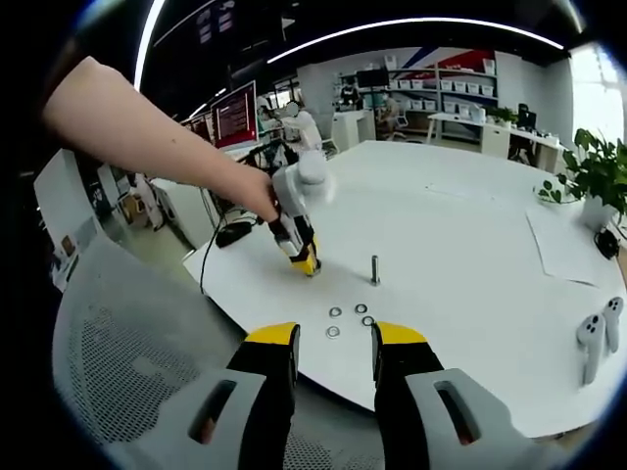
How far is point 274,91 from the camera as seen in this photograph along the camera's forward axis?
460.7 centimetres

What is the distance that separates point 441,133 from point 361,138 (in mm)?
2202

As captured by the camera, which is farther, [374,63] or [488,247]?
[374,63]

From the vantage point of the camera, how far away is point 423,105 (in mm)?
3966

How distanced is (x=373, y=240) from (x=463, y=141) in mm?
5055

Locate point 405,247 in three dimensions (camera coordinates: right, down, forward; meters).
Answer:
(0.153, 0.027, 0.393)

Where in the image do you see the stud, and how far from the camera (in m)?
[374, 269], 0.315 m

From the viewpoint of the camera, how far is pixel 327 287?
0.347 meters

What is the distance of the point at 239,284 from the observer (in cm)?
38.5

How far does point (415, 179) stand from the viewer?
2.083 ft

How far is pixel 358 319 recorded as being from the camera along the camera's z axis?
0.287 meters

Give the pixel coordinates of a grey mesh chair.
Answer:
(127, 362)

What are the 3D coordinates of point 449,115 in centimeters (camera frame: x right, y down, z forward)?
(198.5, -195.1, 255.8)

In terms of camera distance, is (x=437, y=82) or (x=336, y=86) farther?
(x=336, y=86)

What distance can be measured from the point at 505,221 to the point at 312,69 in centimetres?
618.1

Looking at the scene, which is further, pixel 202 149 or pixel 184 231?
pixel 184 231

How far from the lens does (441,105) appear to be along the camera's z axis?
3.682 meters

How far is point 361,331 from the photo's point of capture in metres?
0.270

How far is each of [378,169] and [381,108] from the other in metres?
3.733
